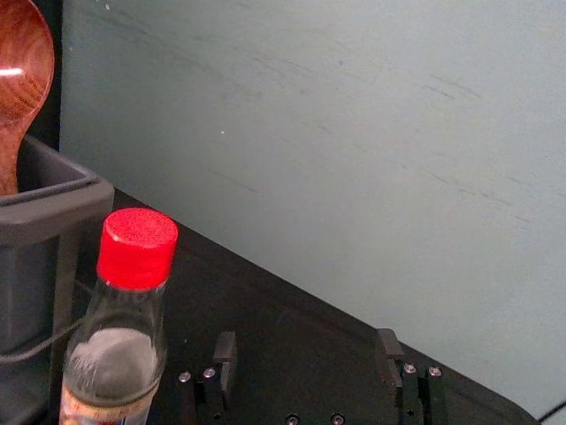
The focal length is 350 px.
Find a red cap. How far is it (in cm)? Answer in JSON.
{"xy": [138, 239], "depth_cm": 13.2}
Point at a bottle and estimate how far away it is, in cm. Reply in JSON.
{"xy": [115, 358], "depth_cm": 15.4}
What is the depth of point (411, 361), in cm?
38.5
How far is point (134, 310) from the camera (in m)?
0.15
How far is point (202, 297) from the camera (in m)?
0.36
